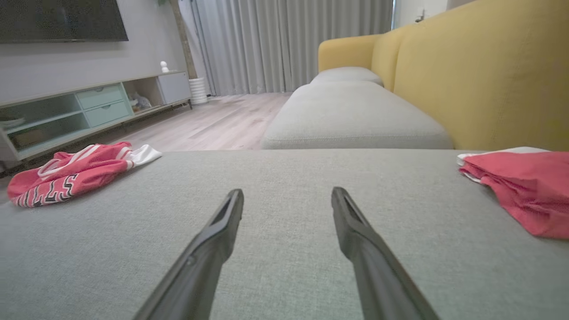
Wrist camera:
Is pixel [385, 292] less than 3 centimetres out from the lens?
nope
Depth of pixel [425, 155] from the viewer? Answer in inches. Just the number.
14.9
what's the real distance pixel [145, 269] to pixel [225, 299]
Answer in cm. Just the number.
9.6
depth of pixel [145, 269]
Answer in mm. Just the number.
214
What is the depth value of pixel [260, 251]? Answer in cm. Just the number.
21.6
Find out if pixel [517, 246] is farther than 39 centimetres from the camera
nope
